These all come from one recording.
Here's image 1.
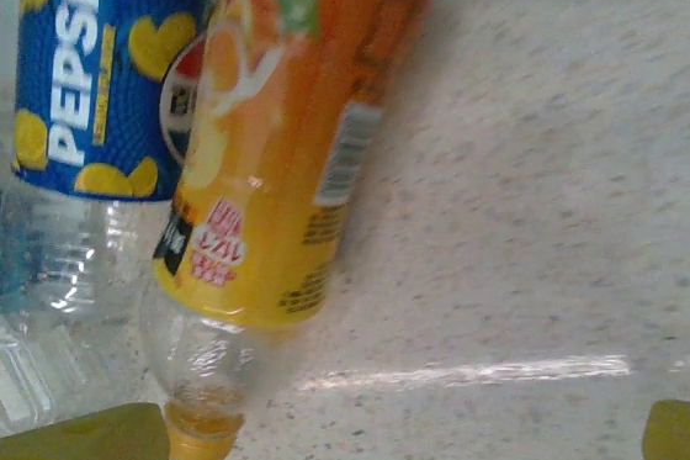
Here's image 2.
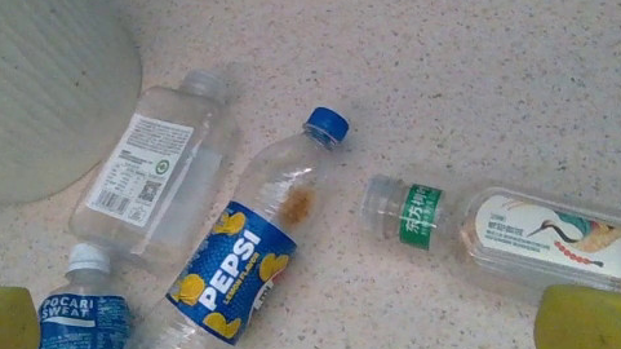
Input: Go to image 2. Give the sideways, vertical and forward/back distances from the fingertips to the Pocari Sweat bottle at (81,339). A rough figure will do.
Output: left 0.13 m, down 0.20 m, forward 0.16 m
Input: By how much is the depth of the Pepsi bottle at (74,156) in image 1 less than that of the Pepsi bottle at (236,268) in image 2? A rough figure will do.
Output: 0.16 m
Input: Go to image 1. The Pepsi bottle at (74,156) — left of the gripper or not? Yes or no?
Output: yes
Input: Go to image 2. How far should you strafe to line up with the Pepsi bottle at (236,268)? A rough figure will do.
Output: left 0.03 m
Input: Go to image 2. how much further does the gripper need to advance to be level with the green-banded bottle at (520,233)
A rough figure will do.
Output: around 0.15 m
